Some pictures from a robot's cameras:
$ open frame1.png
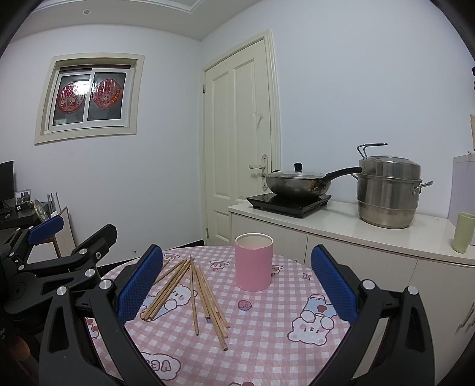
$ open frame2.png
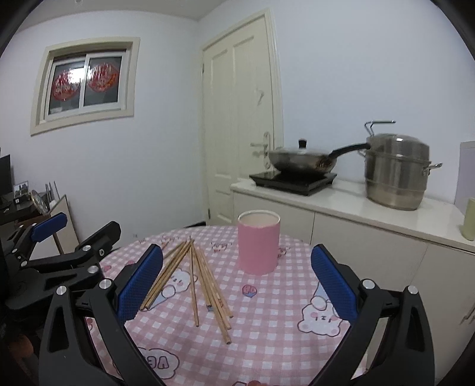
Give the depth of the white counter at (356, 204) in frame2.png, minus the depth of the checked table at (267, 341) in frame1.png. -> 27.8 cm
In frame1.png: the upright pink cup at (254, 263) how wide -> 7.7 cm
